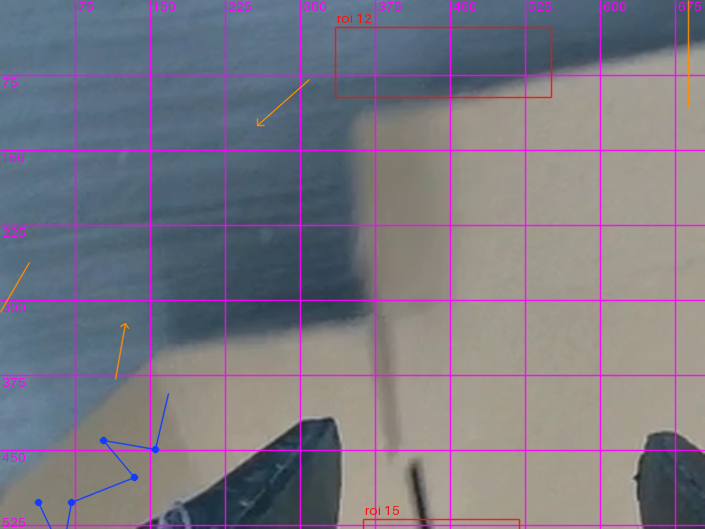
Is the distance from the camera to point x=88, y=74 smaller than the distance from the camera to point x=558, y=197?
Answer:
nope
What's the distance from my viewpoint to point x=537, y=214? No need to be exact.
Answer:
approx. 0.24 m
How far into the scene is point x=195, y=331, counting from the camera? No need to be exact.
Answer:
approx. 0.35 m
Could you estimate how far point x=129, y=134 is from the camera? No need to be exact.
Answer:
approx. 0.34 m
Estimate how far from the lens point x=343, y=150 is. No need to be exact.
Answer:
approx. 0.35 m
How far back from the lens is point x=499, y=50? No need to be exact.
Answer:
approx. 0.35 m
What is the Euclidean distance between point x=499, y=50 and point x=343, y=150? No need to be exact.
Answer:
approx. 0.07 m
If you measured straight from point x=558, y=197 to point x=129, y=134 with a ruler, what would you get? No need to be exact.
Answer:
approx. 0.17 m
